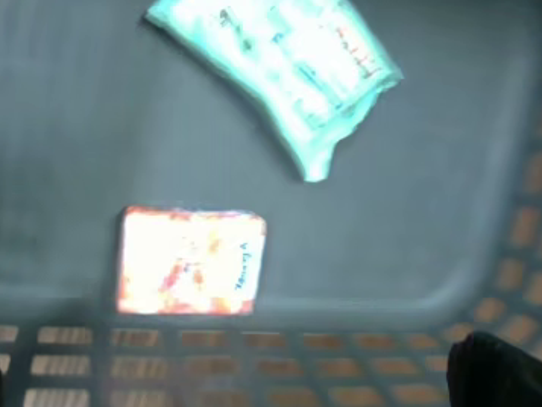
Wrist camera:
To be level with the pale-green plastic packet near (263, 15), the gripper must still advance 17.7 centimetres.
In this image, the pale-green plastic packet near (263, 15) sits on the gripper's right.
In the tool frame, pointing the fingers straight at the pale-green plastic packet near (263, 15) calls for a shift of 1.5 centimetres to the right and 4.0 centimetres up.
